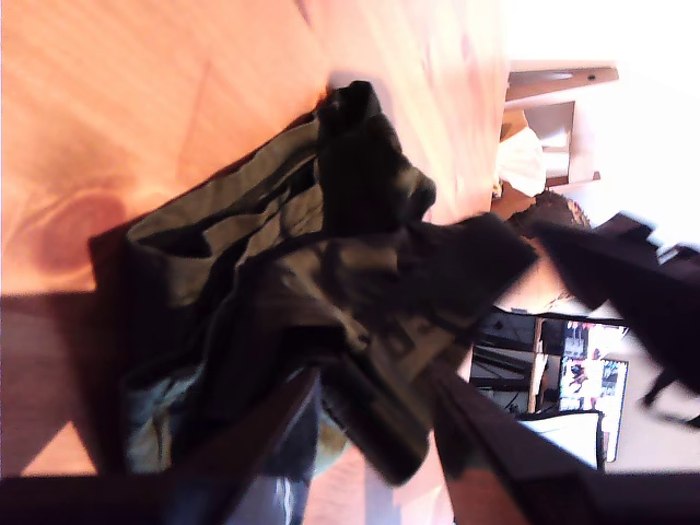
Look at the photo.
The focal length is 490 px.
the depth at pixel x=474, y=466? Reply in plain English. The camera is 9.4 centimetres from pixel x=474, y=466.
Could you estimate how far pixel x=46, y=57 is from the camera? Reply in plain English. About 11.1 centimetres from the camera.
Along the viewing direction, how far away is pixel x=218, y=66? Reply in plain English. Its depth is about 16.4 centimetres.
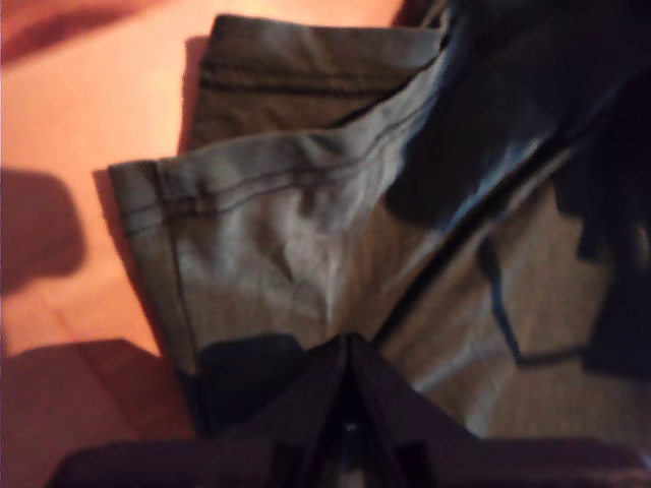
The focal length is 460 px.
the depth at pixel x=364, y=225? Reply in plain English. The camera is 13.5 centimetres from pixel x=364, y=225.
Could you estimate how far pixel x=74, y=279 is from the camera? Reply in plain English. About 10.8 centimetres from the camera.
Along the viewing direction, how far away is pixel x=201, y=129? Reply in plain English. Its depth is about 11.4 centimetres.
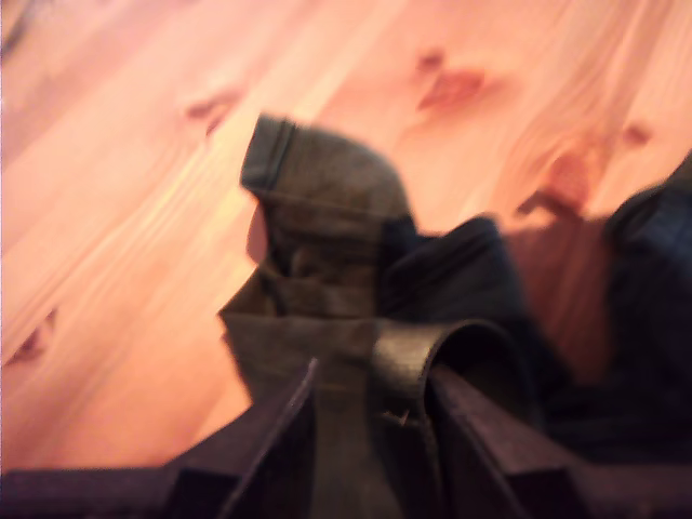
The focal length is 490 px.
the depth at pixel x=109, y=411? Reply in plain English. The camera is 19.2 centimetres from pixel x=109, y=411.
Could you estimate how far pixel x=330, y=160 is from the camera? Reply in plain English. About 20.9 centimetres from the camera.
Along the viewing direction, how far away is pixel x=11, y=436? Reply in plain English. Its depth is about 19.2 centimetres.
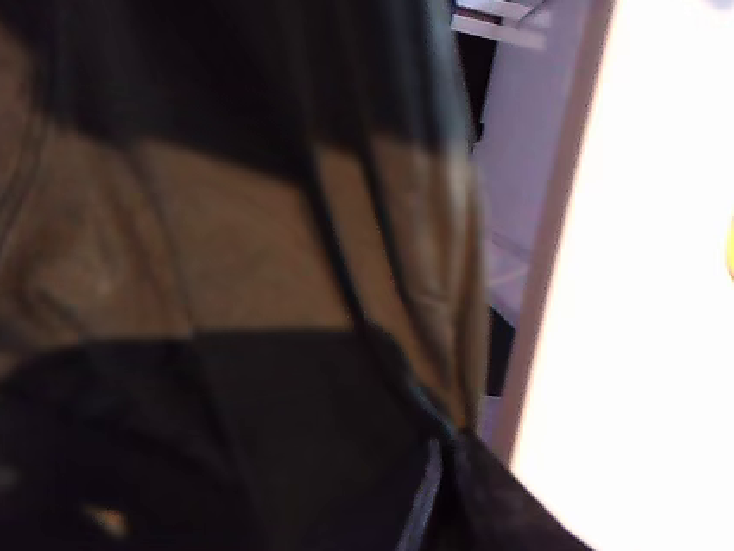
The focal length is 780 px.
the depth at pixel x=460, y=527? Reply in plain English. The camera is 11.4 centimetres from pixel x=460, y=527.
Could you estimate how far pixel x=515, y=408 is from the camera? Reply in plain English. About 22.7 centimetres from the camera.
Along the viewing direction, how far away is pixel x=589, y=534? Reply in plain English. Its depth is about 23.0 centimetres.
